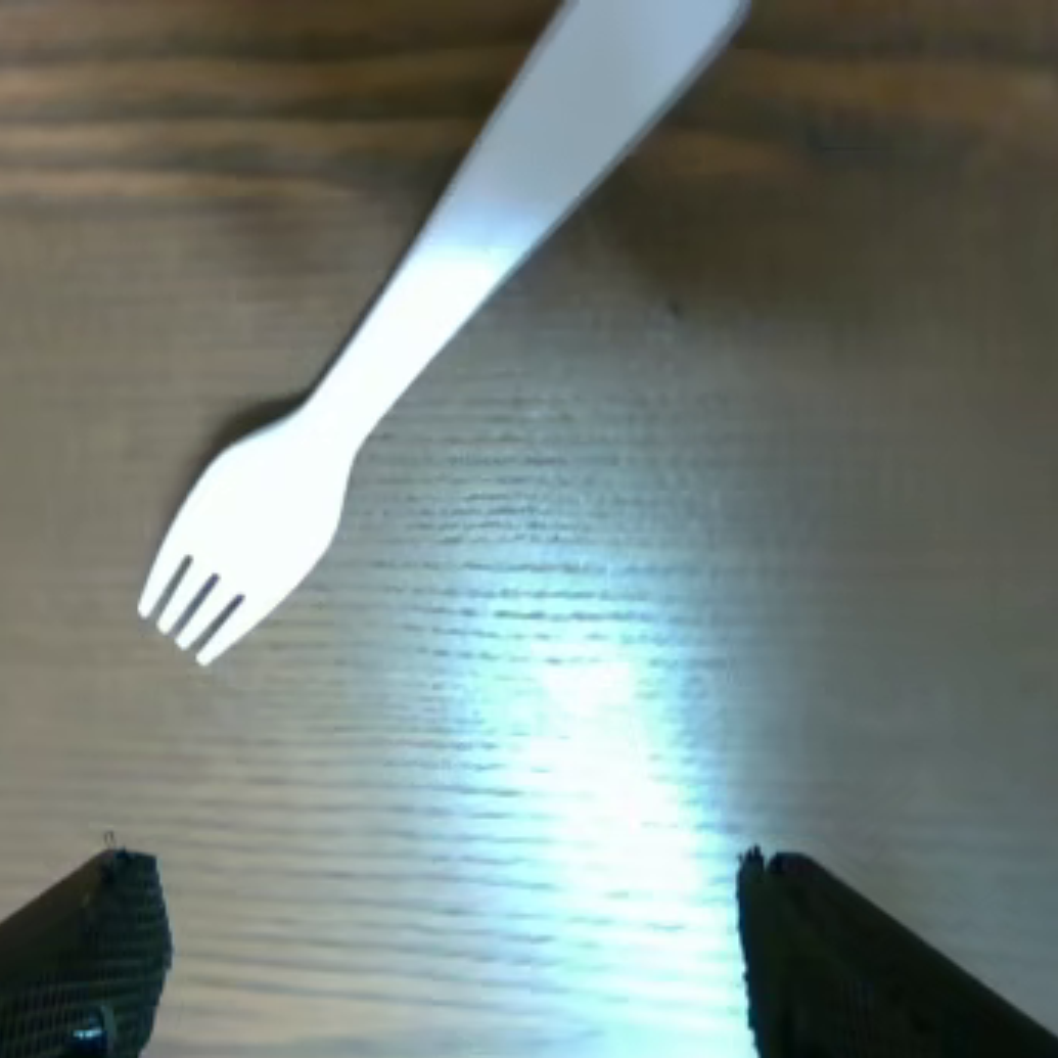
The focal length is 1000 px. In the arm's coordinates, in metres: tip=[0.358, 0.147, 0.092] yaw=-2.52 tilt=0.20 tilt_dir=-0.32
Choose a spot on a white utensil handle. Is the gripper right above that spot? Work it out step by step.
White utensil handle: pixel (627, 50)
Going straight down, the gripper lands at: (497, 574)
Offset right in the image ≈ 0.019 m
Offset up in the image ≈ 0.091 m
Image right, in the arm's axes = (cos(yaw), sin(yaw)) = (cos(-2.52), sin(-2.52)) = (-0.813, -0.582)
Image up, in the arm's axes = (-sin(yaw), cos(yaw)) = (0.582, -0.813)
Move = offset right * image right + offset up * image up = 0.019 * (-0.813, -0.582) + 0.091 * (0.582, -0.813) = (0.038, -0.085) m
New position = tip + move = (0.358, 0.147) + (0.038, -0.085) = (0.396, 0.062) m
Distance to move = sqrt(0.038^2 + (-0.085)^2) = 0.093 m
Lined up (within 0.02 m)? 0.093 >= 0.02, so no
